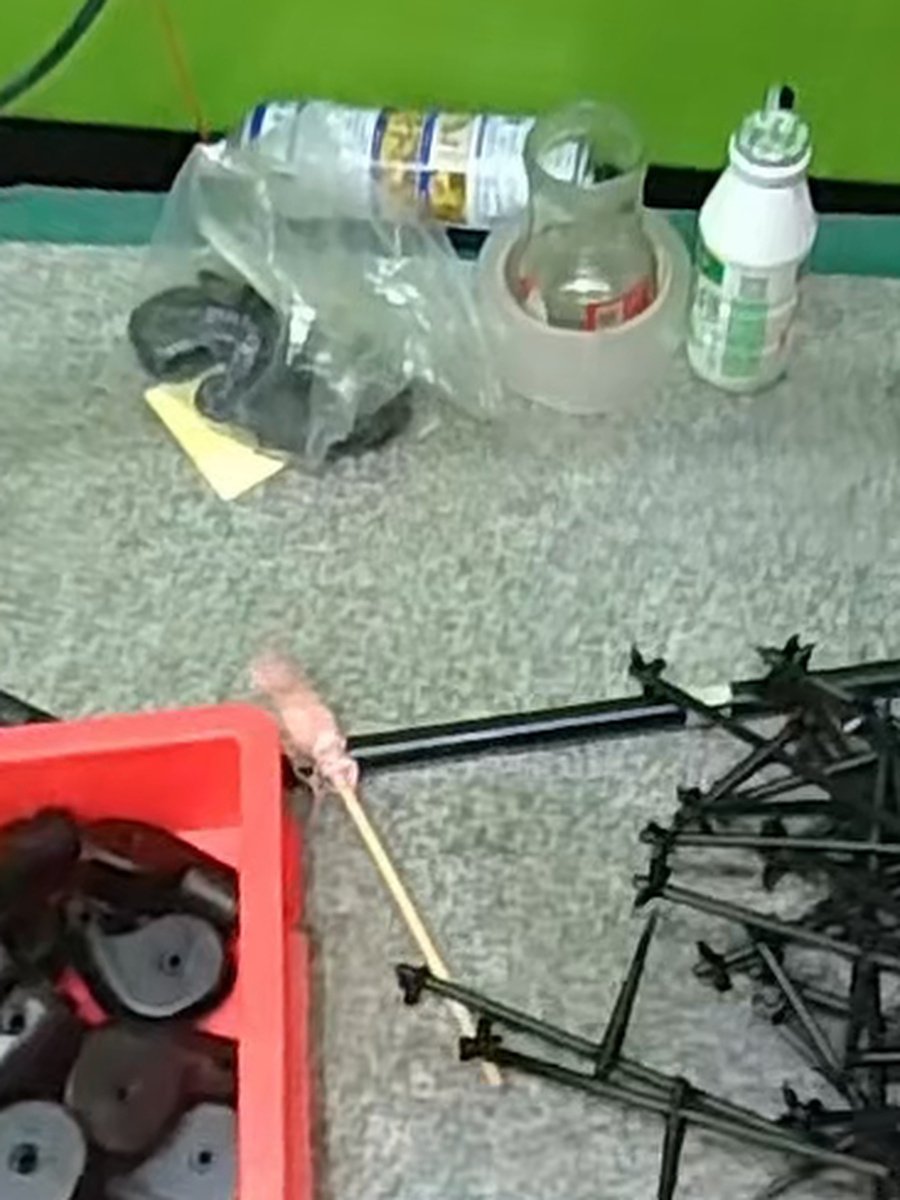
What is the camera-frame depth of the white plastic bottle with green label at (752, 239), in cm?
68.9
